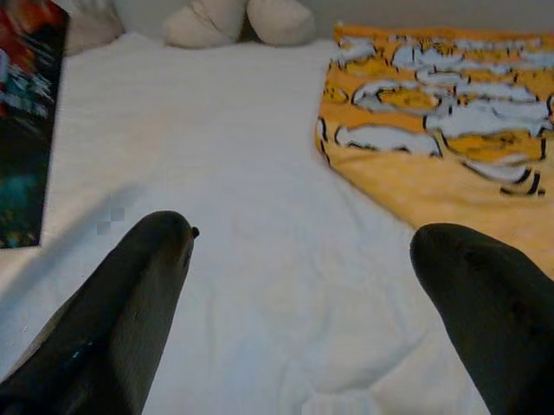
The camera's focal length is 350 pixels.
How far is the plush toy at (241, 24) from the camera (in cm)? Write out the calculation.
True size ≈ 45.9 cm
Opposite edges: (164, 24), (314, 24)
Size in pixels = 314 - 164 = 150 px
Depth = focal length · true size / size in pixels = 350 · 45.9 / 150 = 107.1 cm
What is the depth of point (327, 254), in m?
0.320
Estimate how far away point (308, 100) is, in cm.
65.8
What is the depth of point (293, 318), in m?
0.267
